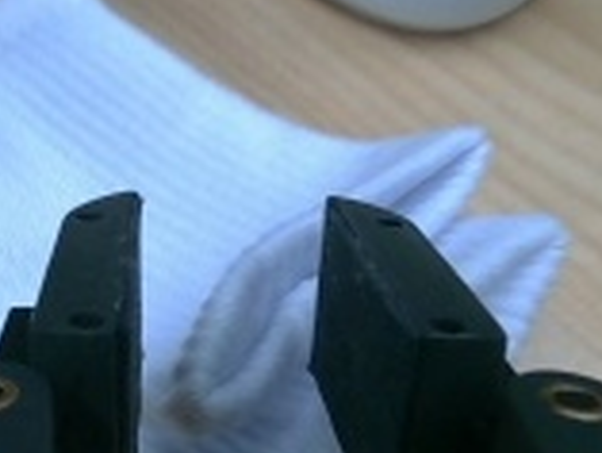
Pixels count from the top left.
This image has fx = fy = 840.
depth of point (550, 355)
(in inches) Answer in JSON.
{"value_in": 6}
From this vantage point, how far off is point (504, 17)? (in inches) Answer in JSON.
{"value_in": 8}
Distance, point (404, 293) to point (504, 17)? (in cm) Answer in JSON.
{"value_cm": 14}
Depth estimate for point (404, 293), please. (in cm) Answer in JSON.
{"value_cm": 8}
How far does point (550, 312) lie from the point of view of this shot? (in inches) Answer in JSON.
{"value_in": 7}
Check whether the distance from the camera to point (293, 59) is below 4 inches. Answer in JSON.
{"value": false}
